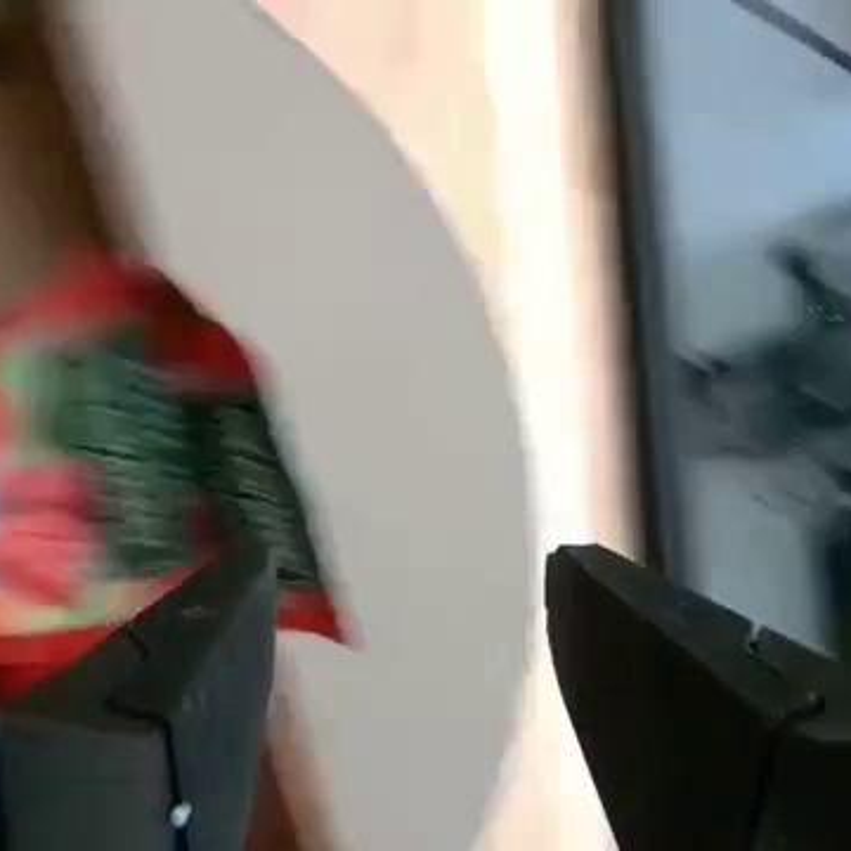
Please report the left/right offset of the red sachet at column 50, row 495 from the gripper. Give it in millimeters.
64 millimetres left.
would 10 millimetres of forward travel leave the gripper short of the red sachet at column 50, row 495
Answer yes or no.
Yes.
